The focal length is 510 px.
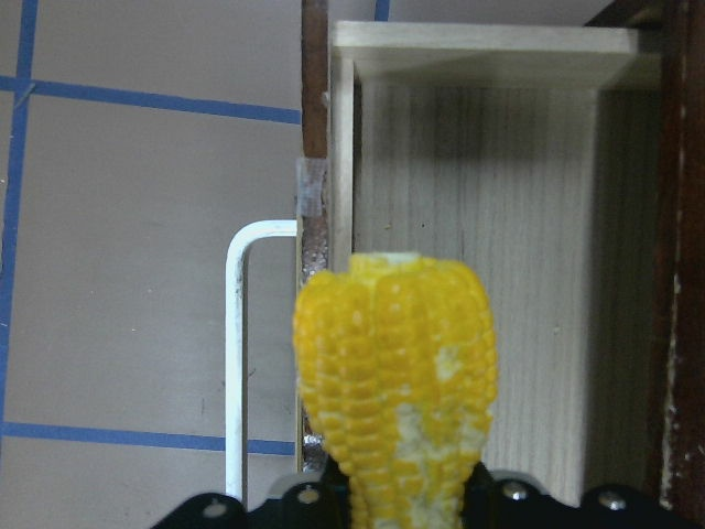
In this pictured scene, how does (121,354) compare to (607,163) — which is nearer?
(607,163)

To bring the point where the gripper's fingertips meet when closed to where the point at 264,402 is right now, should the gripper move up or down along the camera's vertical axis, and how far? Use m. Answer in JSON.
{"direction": "down", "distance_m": 0.042}

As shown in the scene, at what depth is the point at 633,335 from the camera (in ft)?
0.774

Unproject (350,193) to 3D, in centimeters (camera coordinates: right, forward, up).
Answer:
(-0.2, 19.9, 2.8)

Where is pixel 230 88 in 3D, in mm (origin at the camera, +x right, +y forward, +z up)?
(-88, 360, 125)

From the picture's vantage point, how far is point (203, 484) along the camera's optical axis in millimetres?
372

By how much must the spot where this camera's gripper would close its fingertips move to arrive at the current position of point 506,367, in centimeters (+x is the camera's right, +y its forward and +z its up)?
(5.7, 7.7, 1.1)

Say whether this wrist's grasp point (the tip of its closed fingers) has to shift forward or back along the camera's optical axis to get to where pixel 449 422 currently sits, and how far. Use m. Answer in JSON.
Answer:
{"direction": "back", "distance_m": 0.041}

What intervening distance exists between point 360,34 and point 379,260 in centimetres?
10.0

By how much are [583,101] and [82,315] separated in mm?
340

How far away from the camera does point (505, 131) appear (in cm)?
23.1

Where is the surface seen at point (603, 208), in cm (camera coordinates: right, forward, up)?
(11.3, 23.4, 2.6)

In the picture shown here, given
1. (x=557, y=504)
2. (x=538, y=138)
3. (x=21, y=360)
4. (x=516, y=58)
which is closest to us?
(x=557, y=504)

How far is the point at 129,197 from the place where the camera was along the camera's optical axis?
35.9cm

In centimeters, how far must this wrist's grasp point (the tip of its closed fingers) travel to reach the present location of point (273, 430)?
23.5

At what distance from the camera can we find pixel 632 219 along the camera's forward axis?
23.4cm

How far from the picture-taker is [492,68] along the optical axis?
206mm

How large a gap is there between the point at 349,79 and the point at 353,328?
118mm

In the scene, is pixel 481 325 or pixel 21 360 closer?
pixel 481 325

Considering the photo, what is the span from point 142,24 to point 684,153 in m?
0.343

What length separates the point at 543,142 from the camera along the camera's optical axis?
232 millimetres

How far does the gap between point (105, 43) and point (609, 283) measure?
352mm

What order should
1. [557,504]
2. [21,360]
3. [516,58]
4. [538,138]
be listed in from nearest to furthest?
[557,504] < [516,58] < [538,138] < [21,360]

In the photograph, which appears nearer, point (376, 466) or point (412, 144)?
point (376, 466)

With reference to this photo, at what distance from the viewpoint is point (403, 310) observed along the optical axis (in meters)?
0.114

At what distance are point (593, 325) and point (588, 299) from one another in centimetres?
1.2

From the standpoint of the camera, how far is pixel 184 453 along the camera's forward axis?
0.370 metres
